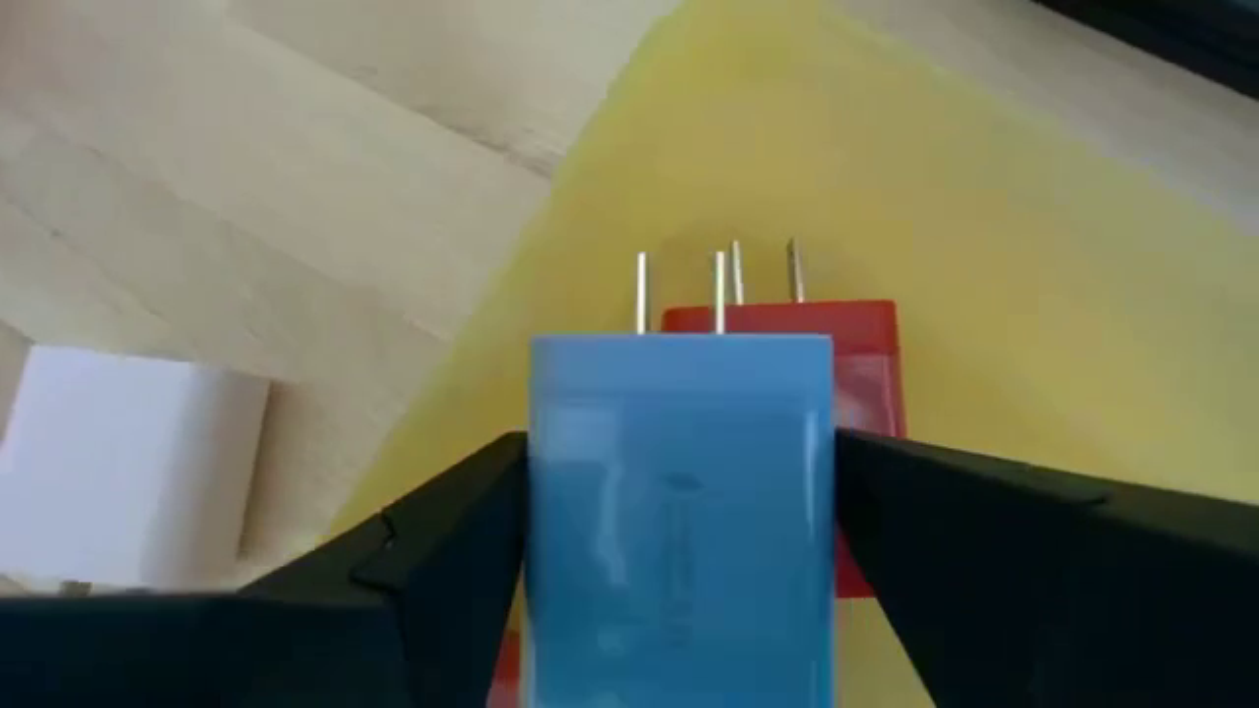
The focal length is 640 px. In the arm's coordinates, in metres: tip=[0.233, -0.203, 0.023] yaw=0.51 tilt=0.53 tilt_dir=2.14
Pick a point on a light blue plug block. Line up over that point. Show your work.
Light blue plug block: at (677, 490)
Spot straight below the gripper: (687, 460)
Offset right in the picture ~ -0.002 m
Offset up in the picture ~ -0.004 m
Picture right, in the arm's axes = (cos(yaw), sin(yaw)) = (cos(0.51), sin(0.51)) = (0.873, 0.488)
Picture up, in the arm's axes = (-sin(yaw), cos(yaw)) = (-0.488, 0.873)
Move = offset right * picture right + offset up * picture up = -0.002 * (0.873, 0.488) + (-0.004) * (-0.488, 0.873) = (0.000, -0.004) m
New position = tip + move = (0.233, -0.203) + (0.000, -0.004) = (0.233, -0.207) m
Distance to move = sqrt(0.000**2 + (-0.004)**2) = 0.004 m
Already lined up (within 0.02 m)? 0.004 < 0.02, so yes
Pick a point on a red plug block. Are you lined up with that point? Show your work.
Red plug block: at (868, 364)
Spot straight below the gripper: (687, 460)
Offset right in the picture ~ 0.033 m
Offset up in the picture ~ 0.017 m
Picture right, in the arm's axes = (cos(yaw), sin(yaw)) = (cos(0.51), sin(0.51)) = (0.873, 0.488)
Picture up, in the arm's axes = (-sin(yaw), cos(yaw)) = (-0.488, 0.873)
Move = offset right * picture right + offset up * picture up = 0.033 * (0.873, 0.488) + 0.017 * (-0.488, 0.873) = (0.021, 0.031) m
New position = tip + move = (0.233, -0.203) + (0.021, 0.031) = (0.254, -0.172) m
Distance to move = sqrt(0.021**2 + 0.031**2) = 0.037 m
Lined up (within 0.02 m)? 0.037 >= 0.02, so no
